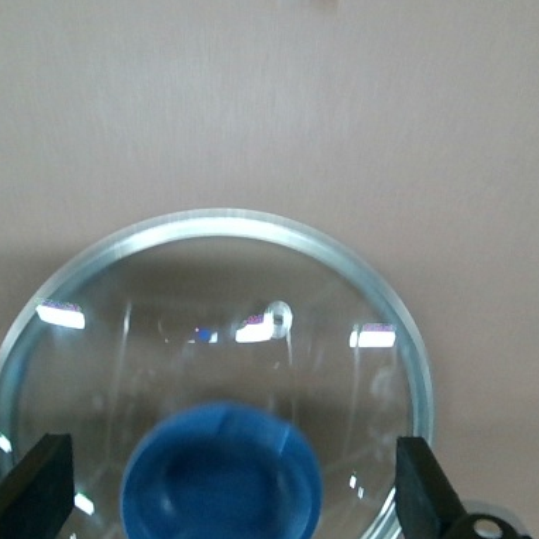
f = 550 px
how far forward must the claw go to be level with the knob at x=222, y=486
1.1cm.
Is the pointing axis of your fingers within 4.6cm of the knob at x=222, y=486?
Yes.
